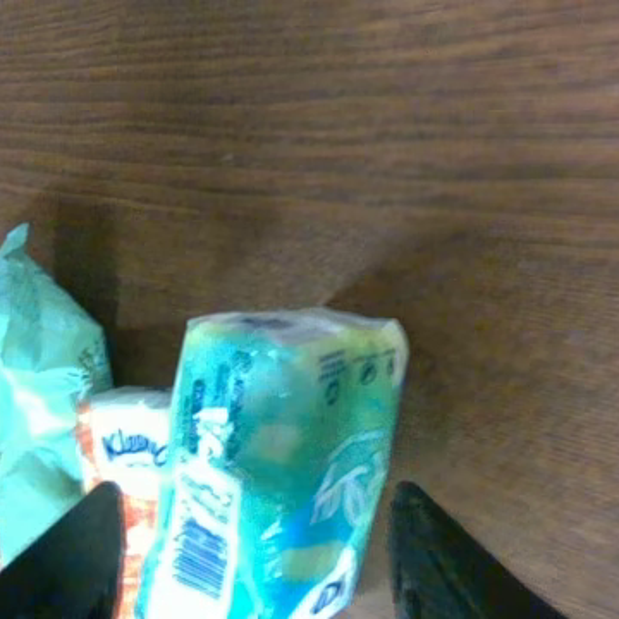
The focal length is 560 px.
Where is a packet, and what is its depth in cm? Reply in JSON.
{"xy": [291, 375], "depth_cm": 9.4}
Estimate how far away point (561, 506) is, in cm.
11.5
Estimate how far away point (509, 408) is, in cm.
12.0
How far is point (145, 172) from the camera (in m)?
0.18
